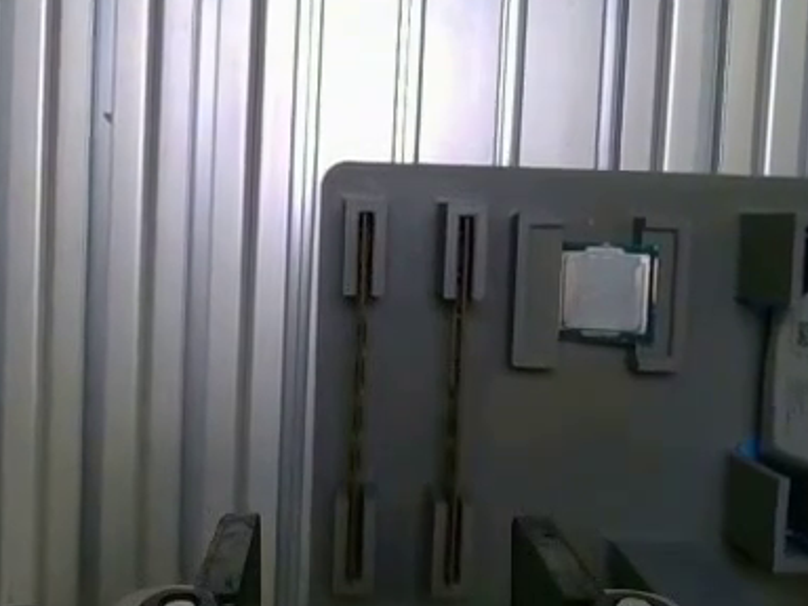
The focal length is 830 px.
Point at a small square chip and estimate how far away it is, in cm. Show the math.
Pixel: (604, 280)
Edges: (604, 342), (610, 247)
Size in pixels = √((610 − 604)² + (342 − 247)²) = 95 px
Physical size ≈ 3.5 cm
Distance = focal length × physical size / size in pixels = 830 × 3.5 / 95 = 30.6 cm
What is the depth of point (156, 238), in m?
0.324
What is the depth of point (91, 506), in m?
0.329
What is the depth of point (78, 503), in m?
0.329
